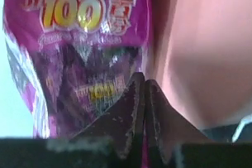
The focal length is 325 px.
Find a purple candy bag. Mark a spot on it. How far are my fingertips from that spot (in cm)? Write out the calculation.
Where the fingertips would meet: at (144, 85), depth: about 14.9 cm
Purple candy bag: at (80, 56), depth: about 15.5 cm
Ahead = object depth - fingertip depth = 15.5 - 14.9 = 0.6 cm
Right of the fingertips: about -3.1 cm
Down from the fingertips: about -1.3 cm
Total distance = sqrt(ahead^2 + right^2 + down^2) = sqrt(0.6^2 + (-3.1)^2 + (-1.3)^2) = 3.4 cm
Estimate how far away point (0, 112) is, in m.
0.604
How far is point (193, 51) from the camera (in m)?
0.134
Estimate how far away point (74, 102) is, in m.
0.154
